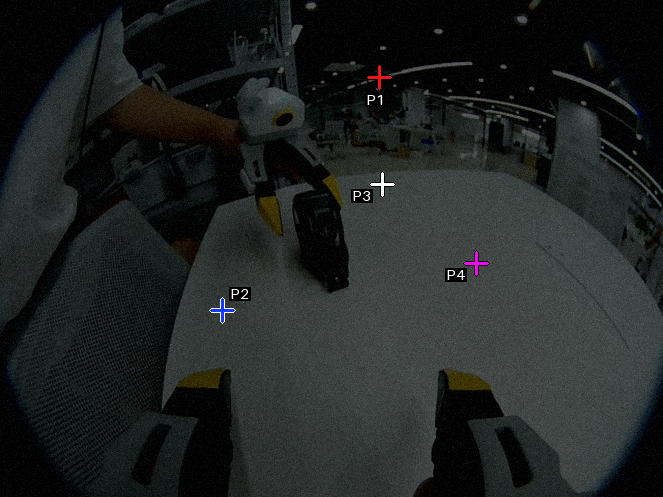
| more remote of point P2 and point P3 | point P3 |
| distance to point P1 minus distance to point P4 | 400.5 cm |
